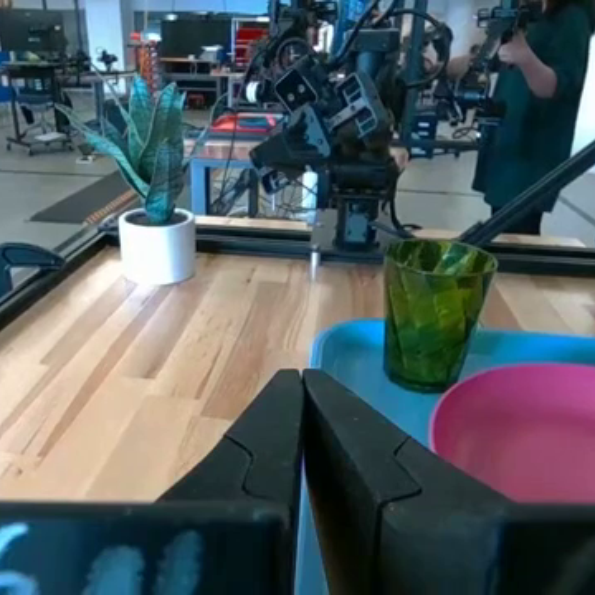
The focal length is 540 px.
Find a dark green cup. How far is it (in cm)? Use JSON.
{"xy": [435, 323], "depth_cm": 43.4}
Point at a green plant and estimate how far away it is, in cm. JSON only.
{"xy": [144, 149], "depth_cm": 61.1}
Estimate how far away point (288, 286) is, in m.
0.673
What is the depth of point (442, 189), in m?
3.845
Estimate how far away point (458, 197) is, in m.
3.712
